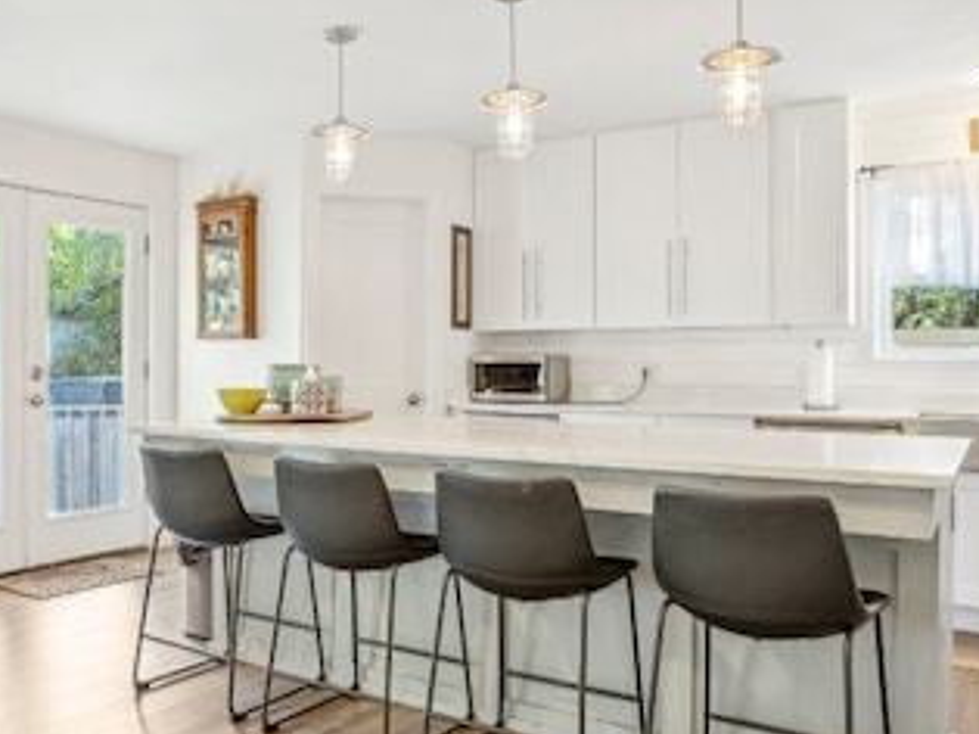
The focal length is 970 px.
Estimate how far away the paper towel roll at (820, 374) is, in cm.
467.2
